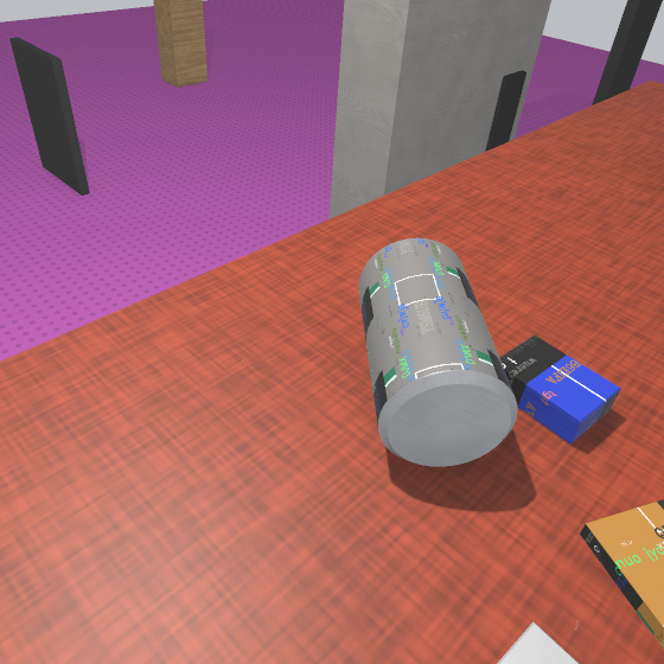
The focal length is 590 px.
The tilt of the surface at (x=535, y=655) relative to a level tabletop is 0 degrees.
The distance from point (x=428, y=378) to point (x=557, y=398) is 9.8 cm.
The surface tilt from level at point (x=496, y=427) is 90 degrees.
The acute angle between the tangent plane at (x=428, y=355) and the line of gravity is 68 degrees.
